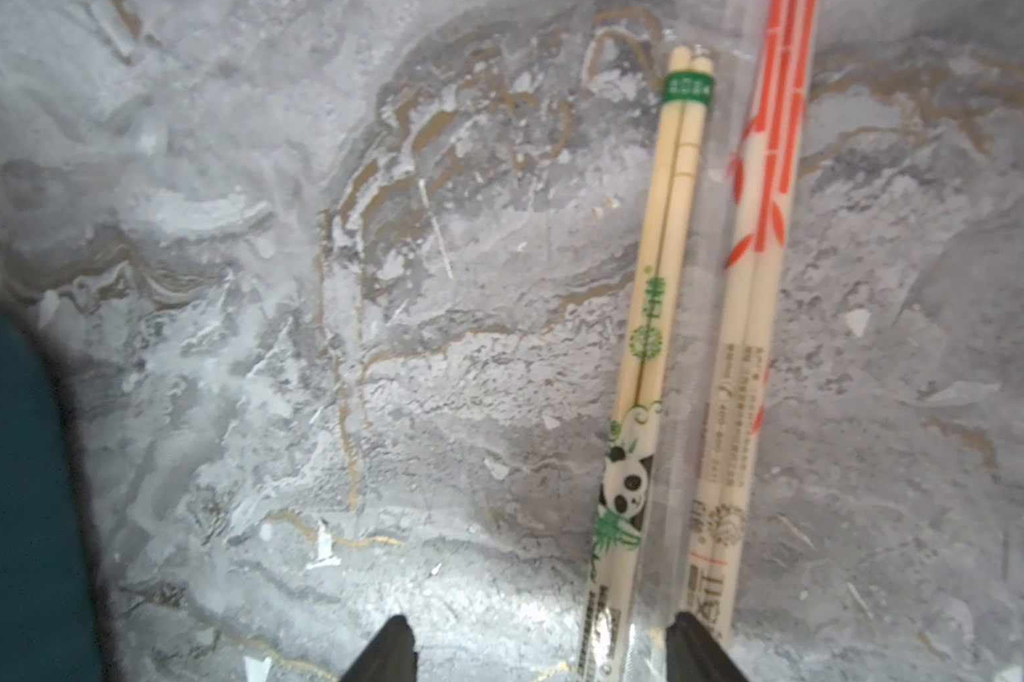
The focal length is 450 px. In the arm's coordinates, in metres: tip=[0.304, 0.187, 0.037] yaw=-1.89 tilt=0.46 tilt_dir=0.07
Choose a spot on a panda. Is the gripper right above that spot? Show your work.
Panda: at (625, 488)
Going straight down, the gripper lands at: (567, 579)
Offset right in the picture ≈ 0.016 m
Offset up in the picture ≈ 0.026 m
Picture right, in the arm's axes = (cos(yaw), sin(yaw)) = (cos(-1.89), sin(-1.89)) = (-0.314, -0.949)
Picture up, in the arm's axes = (-sin(yaw), cos(yaw)) = (0.949, -0.314)
Move = offset right × picture right + offset up × picture up = 0.016 × (-0.314, -0.949) + 0.026 × (0.949, -0.314) = (0.020, -0.023) m
Target = tip + move = (0.304, 0.187) + (0.020, -0.023) = (0.324, 0.164) m
Distance to move = √(0.020² + (-0.023)²) = 0.030 m
Lined up (within 0.02 m)? 0.030 ≥ 0.02, so no
